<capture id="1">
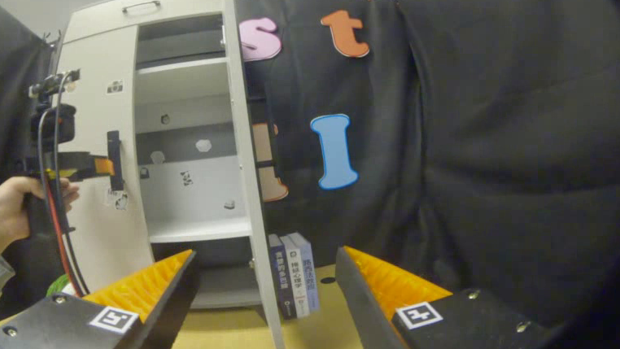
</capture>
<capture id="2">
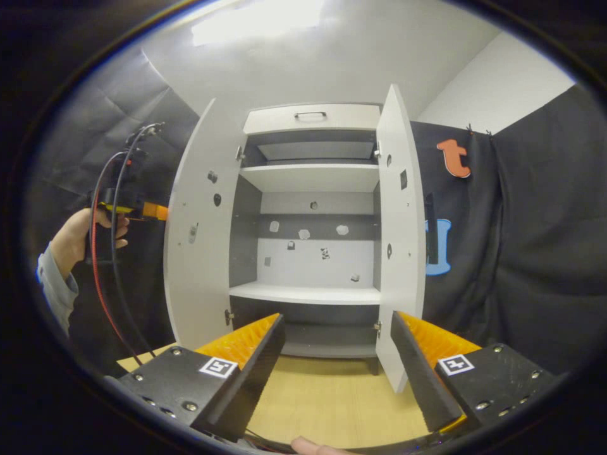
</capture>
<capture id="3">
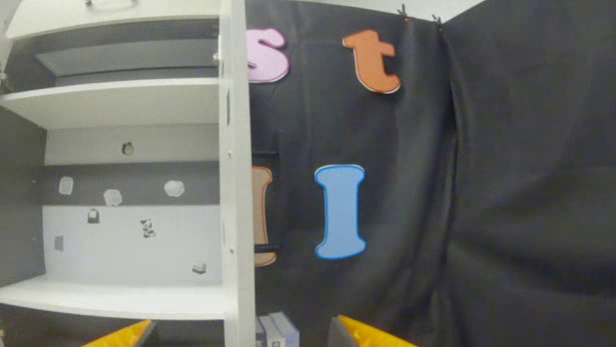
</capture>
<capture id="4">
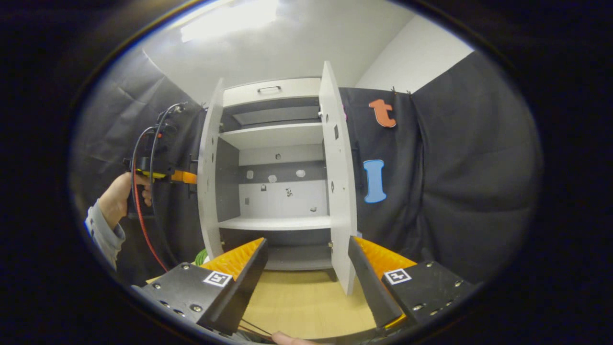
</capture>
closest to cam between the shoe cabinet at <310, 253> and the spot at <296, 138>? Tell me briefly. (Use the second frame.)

The spot at <296, 138> is nearer the lens.

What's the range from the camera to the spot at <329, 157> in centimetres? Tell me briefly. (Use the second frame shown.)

Somewhere near 82.6 cm.

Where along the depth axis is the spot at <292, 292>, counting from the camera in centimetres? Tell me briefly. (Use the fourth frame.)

46.0 cm, roughly.

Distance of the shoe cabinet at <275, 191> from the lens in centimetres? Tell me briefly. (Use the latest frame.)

I'd estimate 84.7 cm.

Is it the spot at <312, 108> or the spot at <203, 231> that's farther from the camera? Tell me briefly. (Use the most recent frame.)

The spot at <312, 108> is farther.

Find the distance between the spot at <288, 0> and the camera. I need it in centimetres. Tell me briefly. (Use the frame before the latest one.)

Somewhere near 103.3 cm.

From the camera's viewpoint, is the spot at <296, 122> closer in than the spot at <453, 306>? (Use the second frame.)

yes

